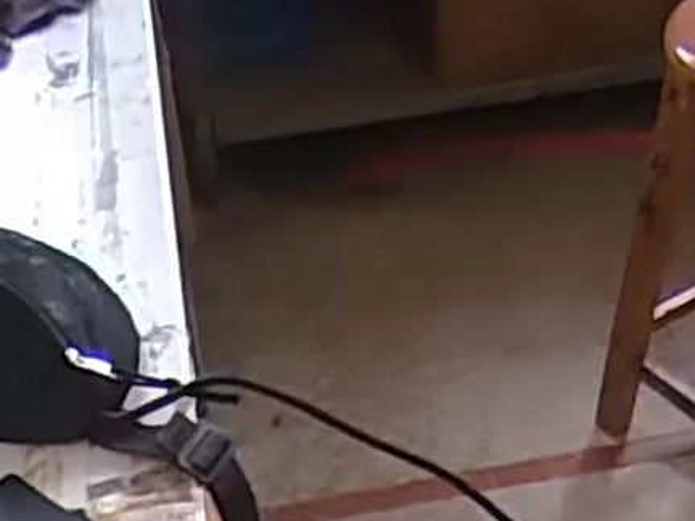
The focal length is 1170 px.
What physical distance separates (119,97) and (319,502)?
82.9 cm

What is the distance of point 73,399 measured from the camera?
587 millimetres

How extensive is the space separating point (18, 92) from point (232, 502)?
46.0cm

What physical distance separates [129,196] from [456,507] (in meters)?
0.900

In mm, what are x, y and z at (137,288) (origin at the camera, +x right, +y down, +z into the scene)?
(-125, 17, 694)

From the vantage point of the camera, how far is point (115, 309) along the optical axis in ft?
2.175

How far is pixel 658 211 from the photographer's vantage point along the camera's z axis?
52.63 inches

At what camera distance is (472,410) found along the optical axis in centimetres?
170.3

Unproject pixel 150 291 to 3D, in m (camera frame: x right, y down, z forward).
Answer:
(-0.117, 0.018, 0.690)

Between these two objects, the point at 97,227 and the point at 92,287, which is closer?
the point at 92,287

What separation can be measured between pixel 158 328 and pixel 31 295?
8.3 cm

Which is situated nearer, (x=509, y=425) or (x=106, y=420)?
(x=106, y=420)

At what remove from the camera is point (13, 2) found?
1.001m

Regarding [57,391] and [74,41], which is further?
[74,41]

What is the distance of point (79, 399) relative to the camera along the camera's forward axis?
23.08 inches

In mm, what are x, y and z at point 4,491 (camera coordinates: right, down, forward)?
(-166, 112, 569)

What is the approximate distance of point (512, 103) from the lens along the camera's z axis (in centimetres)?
212.8

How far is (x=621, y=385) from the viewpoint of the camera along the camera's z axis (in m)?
1.559

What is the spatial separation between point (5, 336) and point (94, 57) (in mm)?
384

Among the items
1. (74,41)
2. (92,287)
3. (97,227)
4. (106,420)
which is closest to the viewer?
(106,420)

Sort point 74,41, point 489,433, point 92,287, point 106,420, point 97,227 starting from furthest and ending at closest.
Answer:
1. point 489,433
2. point 74,41
3. point 97,227
4. point 92,287
5. point 106,420

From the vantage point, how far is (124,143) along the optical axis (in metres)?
0.819

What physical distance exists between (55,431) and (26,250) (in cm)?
11.5
